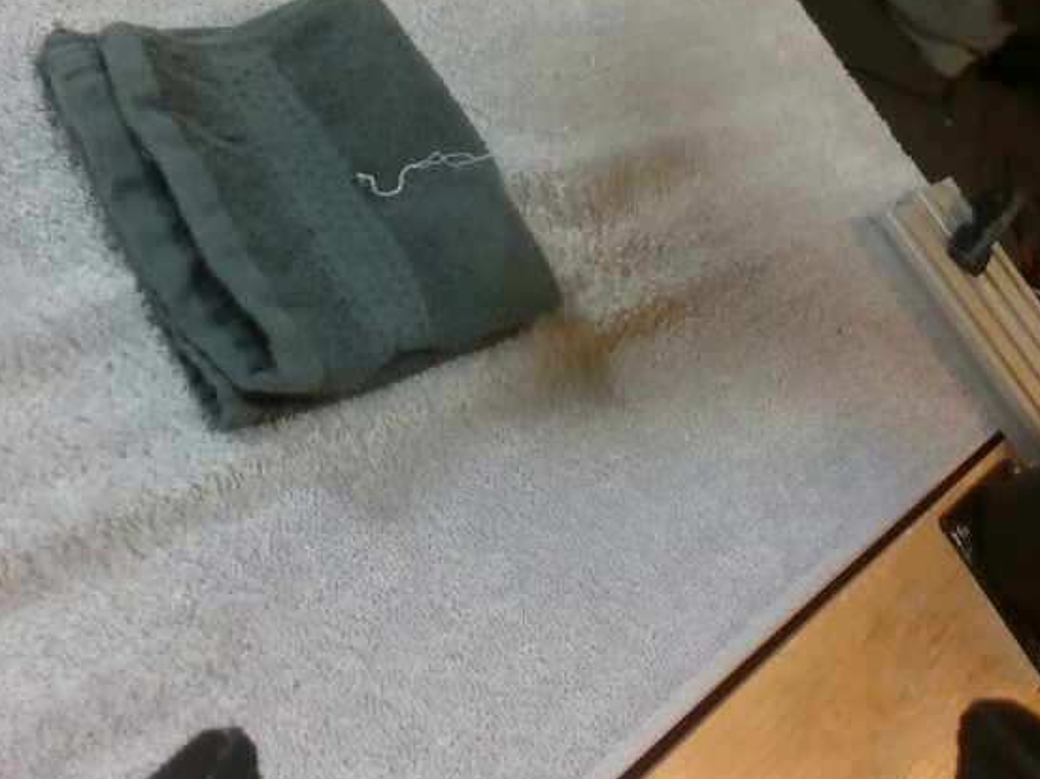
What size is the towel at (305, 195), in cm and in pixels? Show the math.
Actual size ≈ 13.9 cm
Edge pixels: (226, 28), (392, 379)
Size in the image = √((392 − 226)² + (379 − 28)²) = 388 px
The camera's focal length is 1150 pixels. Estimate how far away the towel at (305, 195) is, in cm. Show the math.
Depth = focal length × actual size ÷ size in the image = 1150 × 13.9 ÷ 388 = 41.2 cm
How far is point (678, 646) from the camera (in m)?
0.384
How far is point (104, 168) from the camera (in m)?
0.350
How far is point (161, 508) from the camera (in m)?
0.312
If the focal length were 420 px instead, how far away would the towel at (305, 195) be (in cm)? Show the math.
Depth = focal length × actual size ÷ size in the image = 420 × 13.9 ÷ 388 = 15.0 cm
